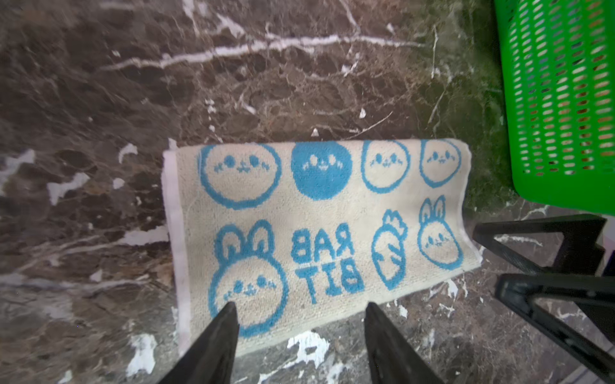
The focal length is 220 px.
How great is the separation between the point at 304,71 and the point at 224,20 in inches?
2.61

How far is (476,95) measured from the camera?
0.841 ft

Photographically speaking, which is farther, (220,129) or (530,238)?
(530,238)

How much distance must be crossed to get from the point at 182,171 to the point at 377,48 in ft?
0.653

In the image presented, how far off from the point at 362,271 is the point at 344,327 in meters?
0.055

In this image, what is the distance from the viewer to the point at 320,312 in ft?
0.490

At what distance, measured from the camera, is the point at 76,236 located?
0.122 m

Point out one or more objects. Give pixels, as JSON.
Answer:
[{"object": "green basket", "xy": [559, 99]}]

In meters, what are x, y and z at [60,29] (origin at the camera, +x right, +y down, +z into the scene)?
(-0.135, -0.086, 0.121)

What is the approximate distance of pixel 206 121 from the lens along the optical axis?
0.487 feet

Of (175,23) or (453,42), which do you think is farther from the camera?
(453,42)

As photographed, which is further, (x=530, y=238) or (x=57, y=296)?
(x=530, y=238)

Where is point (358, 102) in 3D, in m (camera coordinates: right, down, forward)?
(0.054, -0.075, 0.195)

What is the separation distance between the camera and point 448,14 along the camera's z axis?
0.792ft

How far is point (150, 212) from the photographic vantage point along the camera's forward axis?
135 mm

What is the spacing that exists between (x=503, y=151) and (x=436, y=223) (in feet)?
0.531

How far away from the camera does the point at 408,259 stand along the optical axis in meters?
0.188

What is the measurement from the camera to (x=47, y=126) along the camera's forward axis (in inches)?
4.67
